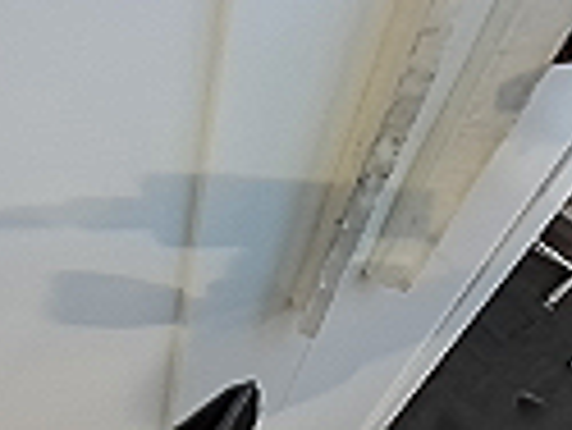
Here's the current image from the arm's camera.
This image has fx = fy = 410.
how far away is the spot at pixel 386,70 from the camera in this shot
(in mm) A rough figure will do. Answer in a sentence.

The spot at pixel 386,70 lies at roughly 165 mm from the camera.

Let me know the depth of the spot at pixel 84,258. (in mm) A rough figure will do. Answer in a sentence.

The spot at pixel 84,258 is at a depth of 150 mm.

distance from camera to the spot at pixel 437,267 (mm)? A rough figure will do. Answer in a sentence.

The distance from the camera to the spot at pixel 437,267 is 389 mm.

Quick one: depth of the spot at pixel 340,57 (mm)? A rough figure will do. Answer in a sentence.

Seen from the camera, the spot at pixel 340,57 lies at a depth of 155 mm.

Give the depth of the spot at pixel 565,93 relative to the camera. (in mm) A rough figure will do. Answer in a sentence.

The spot at pixel 565,93 is at a depth of 304 mm.

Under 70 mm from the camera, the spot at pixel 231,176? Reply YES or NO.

NO

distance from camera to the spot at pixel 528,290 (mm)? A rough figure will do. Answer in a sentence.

The depth of the spot at pixel 528,290 is 1728 mm.

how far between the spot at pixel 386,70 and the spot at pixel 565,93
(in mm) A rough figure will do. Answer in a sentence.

The actual distance between the spot at pixel 386,70 and the spot at pixel 565,93 is close to 224 mm.

